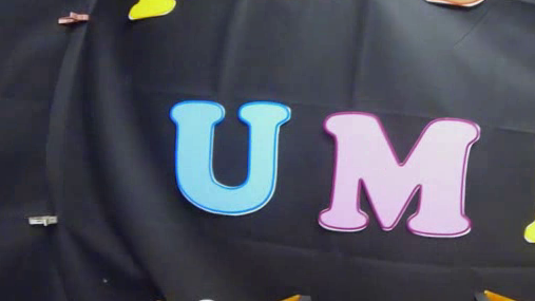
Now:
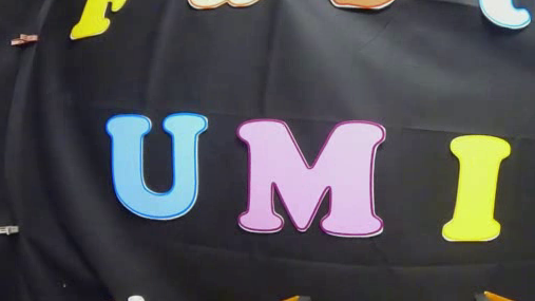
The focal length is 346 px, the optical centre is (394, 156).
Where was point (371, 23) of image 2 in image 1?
[462, 20]
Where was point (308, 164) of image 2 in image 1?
[399, 160]
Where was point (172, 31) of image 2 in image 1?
[248, 16]
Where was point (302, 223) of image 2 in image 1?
[388, 222]
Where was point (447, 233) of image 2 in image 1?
[530, 235]
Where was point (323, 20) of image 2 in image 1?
[413, 14]
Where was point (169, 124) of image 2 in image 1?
[245, 112]
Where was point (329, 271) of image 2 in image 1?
[410, 272]
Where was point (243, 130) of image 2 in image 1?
[330, 122]
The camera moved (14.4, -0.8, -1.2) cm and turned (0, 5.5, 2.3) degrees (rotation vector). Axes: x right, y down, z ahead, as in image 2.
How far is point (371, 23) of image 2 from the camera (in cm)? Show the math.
Same point in image 1: (462, 20)
Lens distortion: too large to triangulate
Estimated depth ≈ 85.2 cm
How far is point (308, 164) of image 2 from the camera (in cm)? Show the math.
Same point in image 1: (399, 160)
Lens distortion: small
Without the rotation = (399, 160) rotated by (0, -5.5, -2.3) degrees = (366, 160)
Parallax in x = 366 - 308 = 58 px
Pixels from centre = 366 - 394 = -28 px
Depth = (focal length * move right - pixels from centre * move ahead) / parallax = (346 * 14.4 - (-28) * (-1.2)) / 58 = (4982.4 - 33.6) / 58 = 4948.8 / 58 = 85.3 cm
